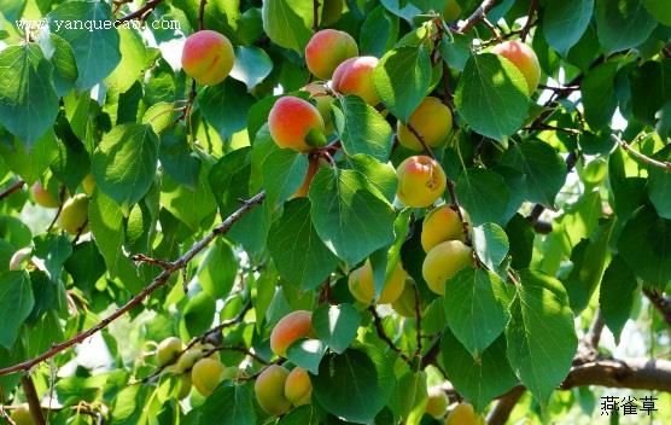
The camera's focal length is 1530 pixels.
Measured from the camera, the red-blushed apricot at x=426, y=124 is 114 cm away.
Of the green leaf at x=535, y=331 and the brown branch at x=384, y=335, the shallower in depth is the green leaf.
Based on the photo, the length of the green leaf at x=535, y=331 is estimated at 9 cm.
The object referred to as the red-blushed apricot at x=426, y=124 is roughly 4 cm long.
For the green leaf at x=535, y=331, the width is 5 cm.
